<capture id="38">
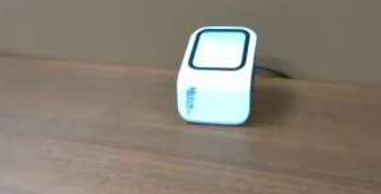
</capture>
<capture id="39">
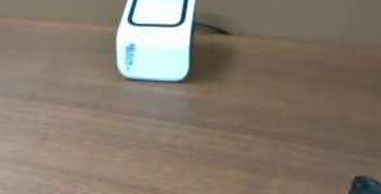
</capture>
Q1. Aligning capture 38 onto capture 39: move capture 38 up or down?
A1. up

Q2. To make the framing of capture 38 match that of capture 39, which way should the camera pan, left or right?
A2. right

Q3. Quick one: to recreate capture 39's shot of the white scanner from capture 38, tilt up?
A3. no

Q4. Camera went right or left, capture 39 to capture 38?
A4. left

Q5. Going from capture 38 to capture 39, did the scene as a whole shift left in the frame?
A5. yes

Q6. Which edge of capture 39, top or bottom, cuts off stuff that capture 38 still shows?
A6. top

